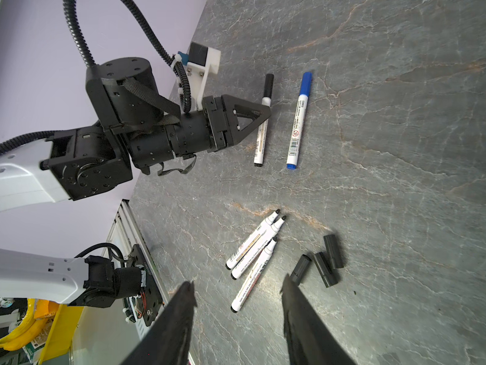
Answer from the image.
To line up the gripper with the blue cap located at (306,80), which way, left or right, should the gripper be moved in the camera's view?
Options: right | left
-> right
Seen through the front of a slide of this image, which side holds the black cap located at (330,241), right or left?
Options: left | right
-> right
